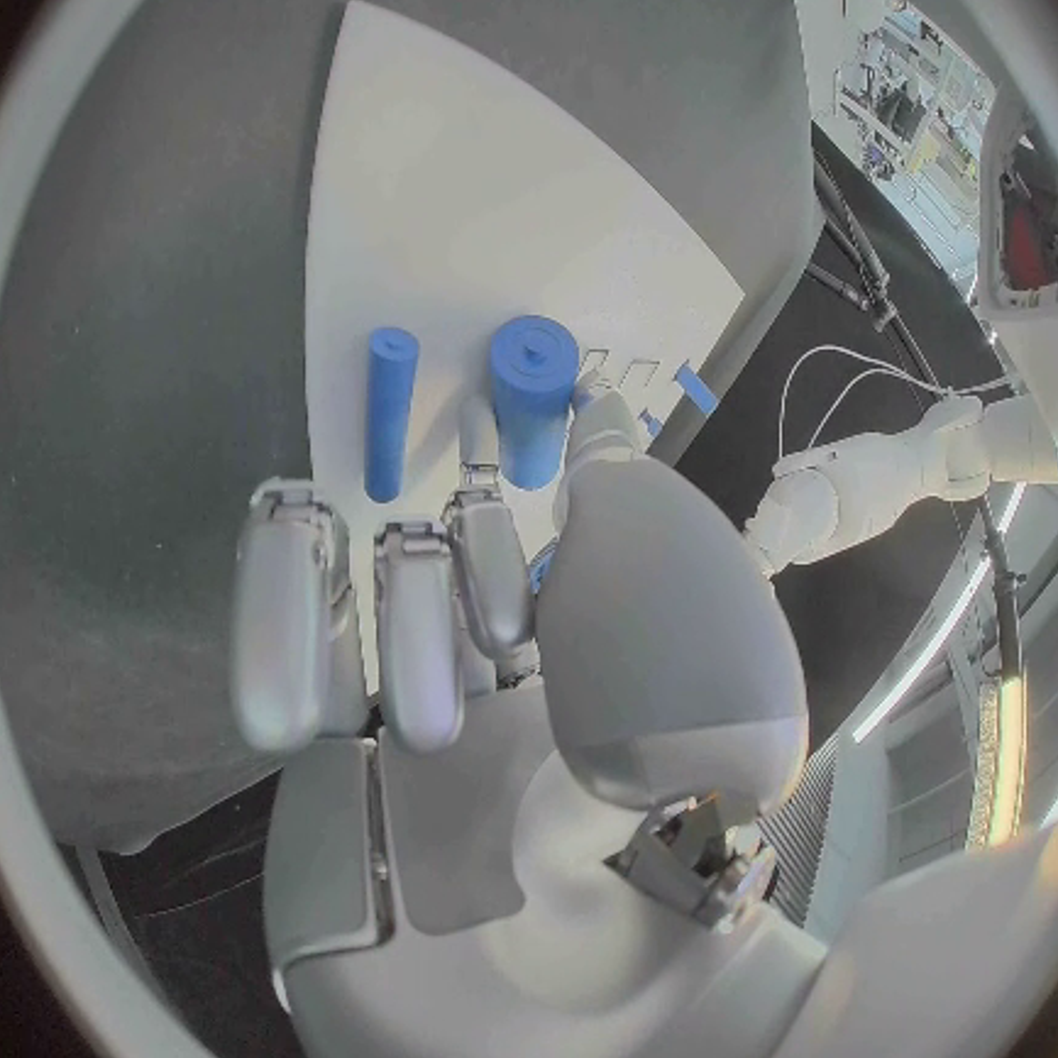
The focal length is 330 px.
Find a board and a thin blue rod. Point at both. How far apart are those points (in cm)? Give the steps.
Board: at (463, 199), depth ≈ 7.5 cm
Thin blue rod: at (389, 411), depth ≈ 8.8 cm
Offset in the image plane ≈ 5.1 cm
Depth offset = 8.8 − 7.5 = 1.3 cm
Total distance = √(offset in the image plane² + depth offset²) = √(5.1² + 1.3²) = 5.3 cm
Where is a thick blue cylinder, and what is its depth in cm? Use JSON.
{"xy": [529, 394], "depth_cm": 11.1}
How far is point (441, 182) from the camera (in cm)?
6.8
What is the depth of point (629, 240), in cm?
13.1
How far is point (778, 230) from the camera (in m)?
0.26
